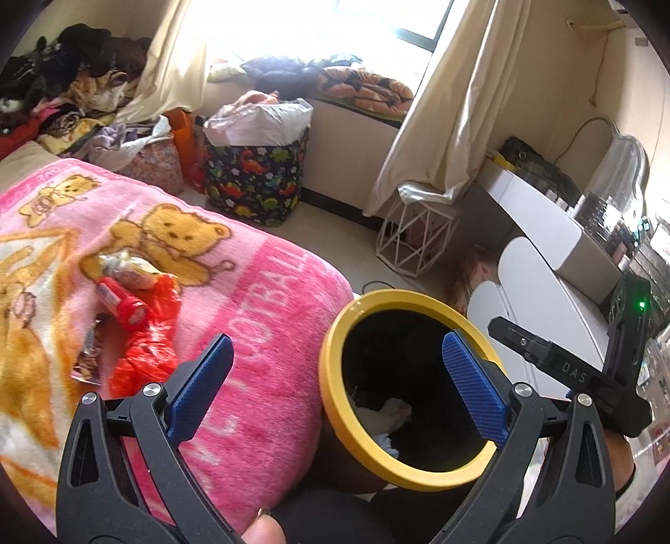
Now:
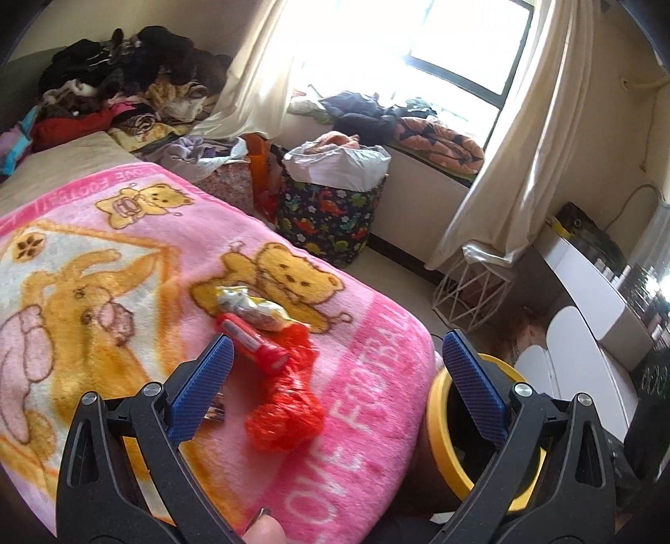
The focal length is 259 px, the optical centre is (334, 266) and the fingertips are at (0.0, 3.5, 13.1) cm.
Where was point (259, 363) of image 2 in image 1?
[120, 319]
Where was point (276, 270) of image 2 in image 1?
[160, 229]
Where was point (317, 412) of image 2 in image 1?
[163, 364]
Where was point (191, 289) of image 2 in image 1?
[82, 263]
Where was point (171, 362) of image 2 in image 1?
[61, 333]
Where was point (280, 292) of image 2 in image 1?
[161, 249]
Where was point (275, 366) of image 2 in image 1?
[132, 320]
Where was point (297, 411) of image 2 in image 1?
[142, 363]
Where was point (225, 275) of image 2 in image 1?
[111, 243]
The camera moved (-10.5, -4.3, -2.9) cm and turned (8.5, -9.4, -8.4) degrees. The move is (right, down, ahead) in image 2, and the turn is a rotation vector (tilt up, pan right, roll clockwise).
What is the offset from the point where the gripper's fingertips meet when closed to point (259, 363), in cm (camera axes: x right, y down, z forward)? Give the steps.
Same point in image 1: (120, 319)
Lens distortion: too large to triangulate
Estimated depth ≈ 22.8 cm
Right of the camera ≈ -7.1 cm
Down from the camera ≈ 9.3 cm
Offset = (right, down, depth) - fingertips = (-7.1, 9.3, 22.8) - (0.0, 3.5, 13.1) = (-7.1, 5.8, 9.7) cm
Between the fingers? no
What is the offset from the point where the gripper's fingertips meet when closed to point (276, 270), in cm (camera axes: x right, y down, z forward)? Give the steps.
Same point in image 1: (160, 229)
Lens distortion: too large to triangulate
Estimated depth ≈ 38.4 cm
Right of the camera = (x - centre x) * depth / focal length = (276 - 334) * 38.4 / 259 = -8.6 cm
Down from the camera = (y - centre y) * depth / focal length = (270 - 266) * 38.4 / 259 = 0.6 cm
Offset = (right, down, depth) - fingertips = (-8.6, 0.6, 38.4) - (0.0, 3.5, 13.1) = (-8.6, -2.9, 25.3) cm
Between the fingers? no
